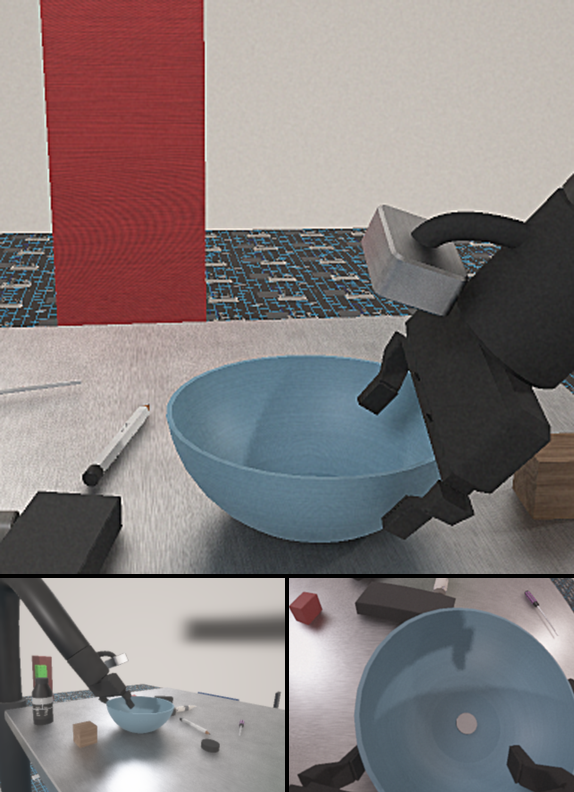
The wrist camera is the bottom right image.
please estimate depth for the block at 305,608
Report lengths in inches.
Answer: about 6.4 inches
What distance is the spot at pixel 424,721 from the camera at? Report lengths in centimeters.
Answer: about 14.9 centimeters
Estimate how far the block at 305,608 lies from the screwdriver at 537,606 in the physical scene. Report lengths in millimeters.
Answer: about 371 millimeters
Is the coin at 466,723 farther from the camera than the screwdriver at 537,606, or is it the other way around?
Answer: the screwdriver
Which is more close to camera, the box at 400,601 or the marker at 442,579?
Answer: the box
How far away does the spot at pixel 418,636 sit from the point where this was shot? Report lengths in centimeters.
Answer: about 13.3 centimeters
